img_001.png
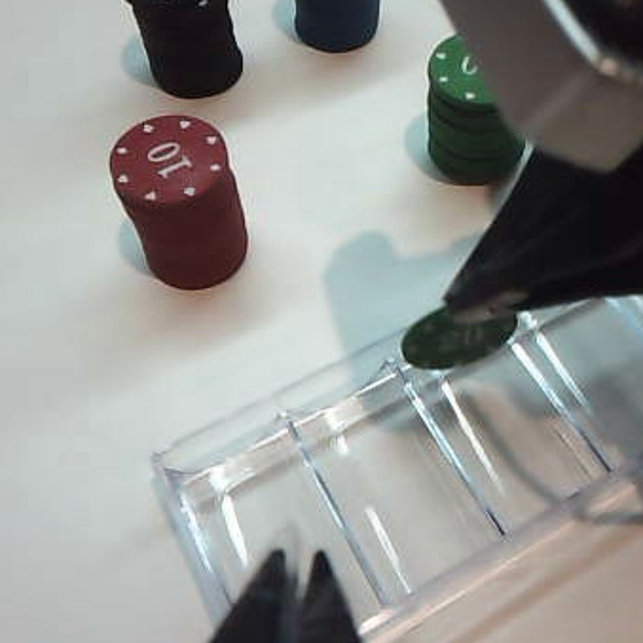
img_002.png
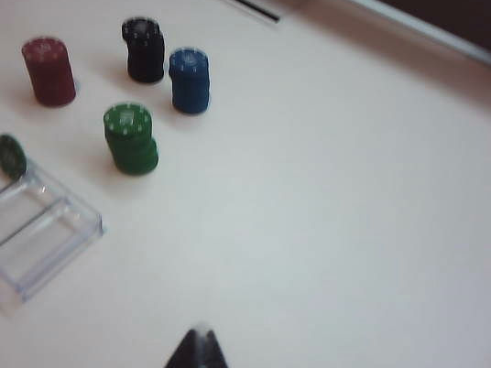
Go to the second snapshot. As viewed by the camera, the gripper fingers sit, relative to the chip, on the right.
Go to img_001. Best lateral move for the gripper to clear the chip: left.
